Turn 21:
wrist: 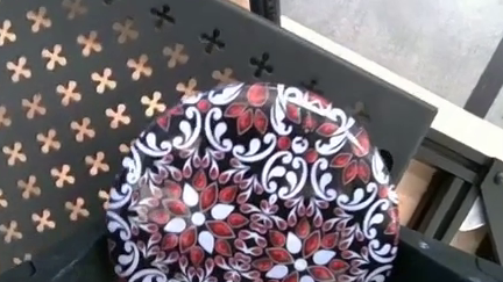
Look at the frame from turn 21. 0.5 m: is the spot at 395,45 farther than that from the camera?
yep
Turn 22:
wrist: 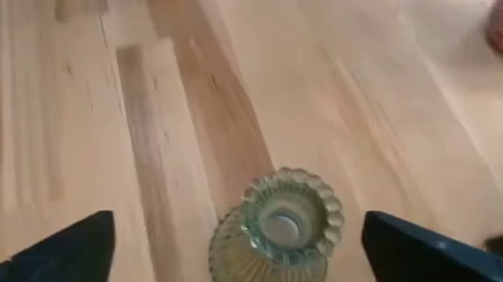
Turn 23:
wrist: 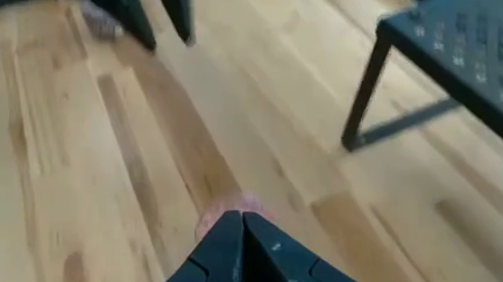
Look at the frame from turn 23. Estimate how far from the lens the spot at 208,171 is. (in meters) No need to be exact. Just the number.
0.34
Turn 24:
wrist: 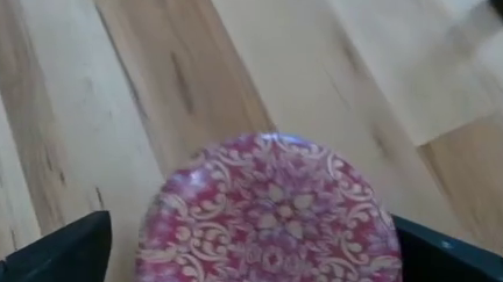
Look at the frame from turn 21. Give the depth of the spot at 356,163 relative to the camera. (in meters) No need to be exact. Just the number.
0.08
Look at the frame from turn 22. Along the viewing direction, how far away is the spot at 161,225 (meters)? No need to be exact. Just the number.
0.22
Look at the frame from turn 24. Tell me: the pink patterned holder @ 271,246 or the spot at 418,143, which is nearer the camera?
pink patterned holder @ 271,246
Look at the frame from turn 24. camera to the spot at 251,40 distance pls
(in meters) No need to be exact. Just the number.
0.15
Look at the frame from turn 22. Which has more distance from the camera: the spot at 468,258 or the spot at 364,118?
spot at 364,118
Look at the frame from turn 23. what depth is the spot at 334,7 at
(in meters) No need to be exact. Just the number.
0.51
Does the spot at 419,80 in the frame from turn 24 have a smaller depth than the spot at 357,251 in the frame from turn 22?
yep
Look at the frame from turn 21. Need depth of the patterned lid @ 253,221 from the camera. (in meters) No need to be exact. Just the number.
0.08
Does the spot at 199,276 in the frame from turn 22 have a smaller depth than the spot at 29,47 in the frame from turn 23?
yep
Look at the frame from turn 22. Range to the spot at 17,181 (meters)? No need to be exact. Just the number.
0.22
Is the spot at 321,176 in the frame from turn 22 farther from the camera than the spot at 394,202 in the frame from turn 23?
nope
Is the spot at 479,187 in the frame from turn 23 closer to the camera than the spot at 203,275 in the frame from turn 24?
nope
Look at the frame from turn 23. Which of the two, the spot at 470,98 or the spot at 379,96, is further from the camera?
spot at 379,96
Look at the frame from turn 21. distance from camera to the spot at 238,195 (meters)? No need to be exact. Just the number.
0.07
